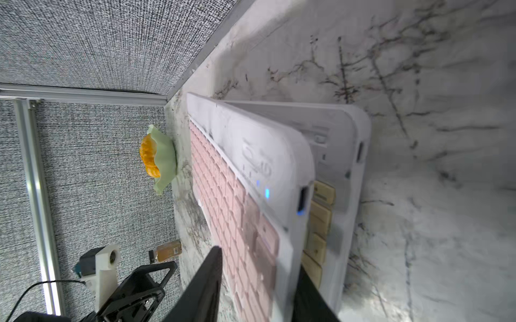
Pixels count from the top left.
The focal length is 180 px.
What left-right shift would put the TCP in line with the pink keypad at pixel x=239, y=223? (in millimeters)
left 8 millimetres
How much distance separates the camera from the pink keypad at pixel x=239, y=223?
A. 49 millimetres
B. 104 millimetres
B
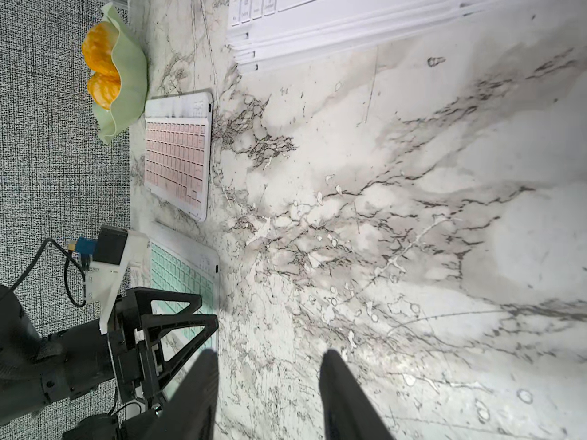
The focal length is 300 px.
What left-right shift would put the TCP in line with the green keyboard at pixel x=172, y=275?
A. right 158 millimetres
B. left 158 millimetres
B
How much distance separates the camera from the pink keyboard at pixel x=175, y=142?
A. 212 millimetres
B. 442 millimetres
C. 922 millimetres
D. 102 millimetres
B
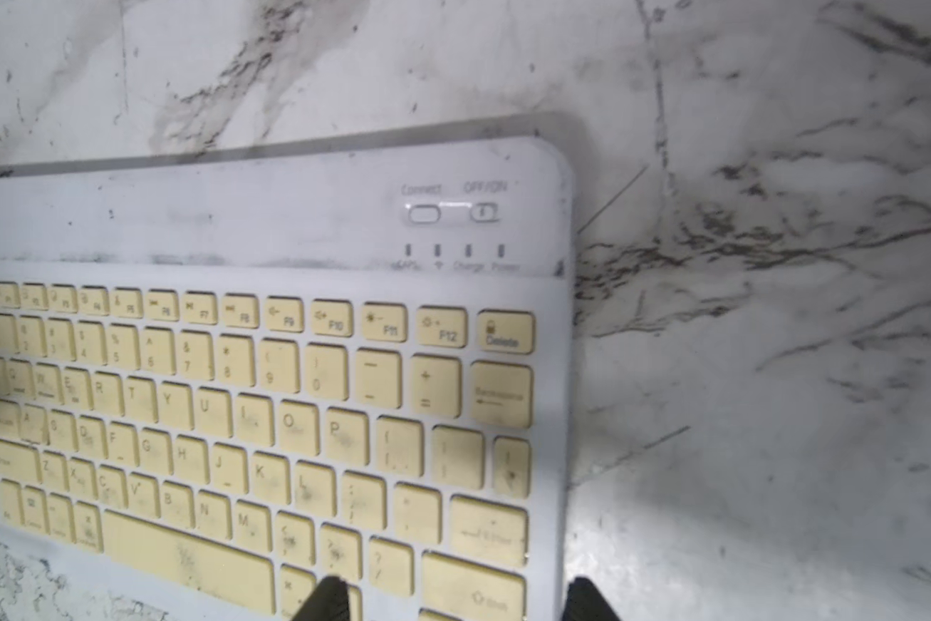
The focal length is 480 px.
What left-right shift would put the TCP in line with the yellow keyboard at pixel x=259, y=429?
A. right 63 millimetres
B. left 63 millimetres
B
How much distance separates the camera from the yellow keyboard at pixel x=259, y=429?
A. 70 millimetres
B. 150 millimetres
B
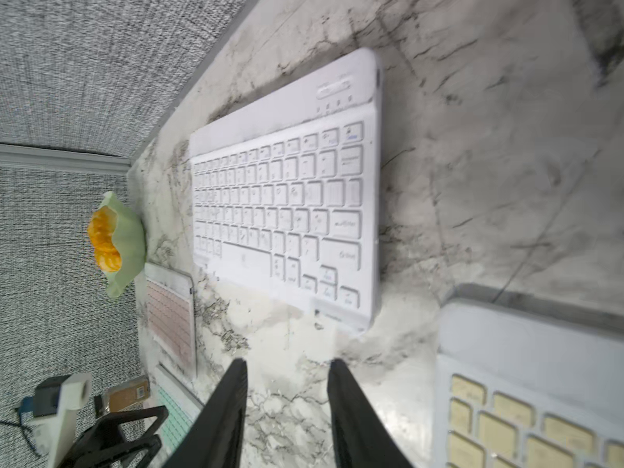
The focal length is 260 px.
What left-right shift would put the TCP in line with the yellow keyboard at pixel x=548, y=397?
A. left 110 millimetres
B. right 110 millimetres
B
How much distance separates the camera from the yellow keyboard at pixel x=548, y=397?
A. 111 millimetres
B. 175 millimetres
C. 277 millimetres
A
